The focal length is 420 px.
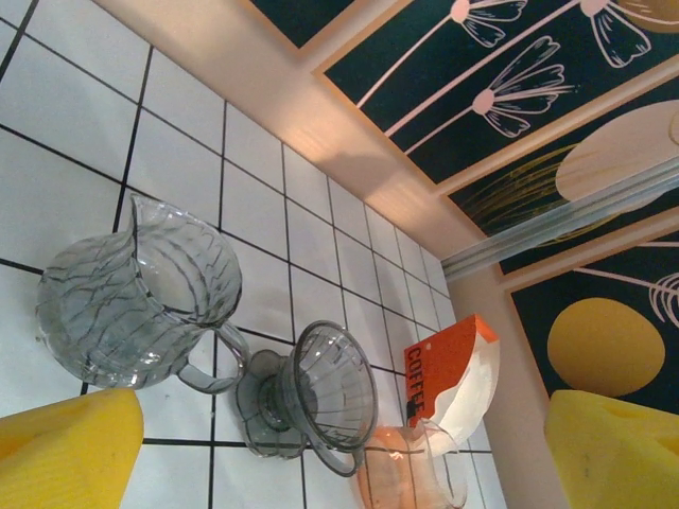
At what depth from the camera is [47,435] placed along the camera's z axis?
6.9 cm

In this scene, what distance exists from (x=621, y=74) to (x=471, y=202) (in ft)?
0.973

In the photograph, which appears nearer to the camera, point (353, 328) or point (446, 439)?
point (446, 439)

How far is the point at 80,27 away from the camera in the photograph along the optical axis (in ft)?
1.253

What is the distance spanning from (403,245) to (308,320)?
37.4 centimetres

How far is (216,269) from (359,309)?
0.324 m

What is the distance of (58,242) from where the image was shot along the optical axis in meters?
0.290

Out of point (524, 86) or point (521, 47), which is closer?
point (521, 47)

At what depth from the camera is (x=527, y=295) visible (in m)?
0.860

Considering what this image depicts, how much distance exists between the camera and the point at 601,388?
0.730 metres

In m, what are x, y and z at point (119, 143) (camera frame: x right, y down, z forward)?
(-0.191, -0.099, 0.365)

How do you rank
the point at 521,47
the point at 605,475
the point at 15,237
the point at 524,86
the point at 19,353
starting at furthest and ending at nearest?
1. the point at 524,86
2. the point at 521,47
3. the point at 15,237
4. the point at 19,353
5. the point at 605,475

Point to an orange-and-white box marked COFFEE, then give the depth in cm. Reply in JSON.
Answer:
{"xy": [451, 371], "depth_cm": 53.6}

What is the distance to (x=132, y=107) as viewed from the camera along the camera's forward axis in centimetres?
39.4

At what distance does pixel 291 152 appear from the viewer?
1.976ft

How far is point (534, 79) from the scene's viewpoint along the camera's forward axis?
563 mm

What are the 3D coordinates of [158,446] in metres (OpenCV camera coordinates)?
(-0.123, 0.131, 0.287)

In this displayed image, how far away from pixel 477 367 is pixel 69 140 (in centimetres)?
49.3
